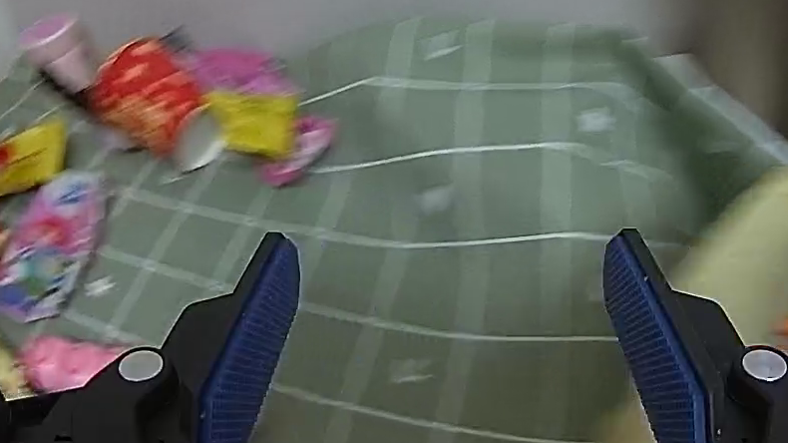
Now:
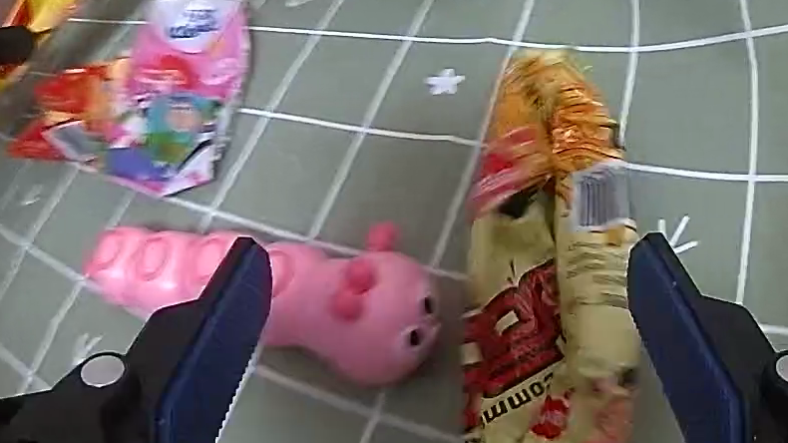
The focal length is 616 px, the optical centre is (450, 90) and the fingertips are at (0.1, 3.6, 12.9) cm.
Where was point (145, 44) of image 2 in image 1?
[35, 207]
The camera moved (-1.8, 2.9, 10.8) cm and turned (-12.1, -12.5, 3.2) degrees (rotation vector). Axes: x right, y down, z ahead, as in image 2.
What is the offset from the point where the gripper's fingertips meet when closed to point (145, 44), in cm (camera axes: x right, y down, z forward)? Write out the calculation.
Match in image 1: (35, 207)
Lens distortion: too large to triangulate
Depth ~ 25.5 cm
Right of the camera ~ -13.9 cm
Down from the camera ~ -2.1 cm
From the fingertips = (right, down, depth) - fingertips = (-13.9, -2.1, 25.5) - (0.1, 3.6, 12.9) = (-14.0, -5.7, 12.6) cm
Is that point where the fingertips would close? no
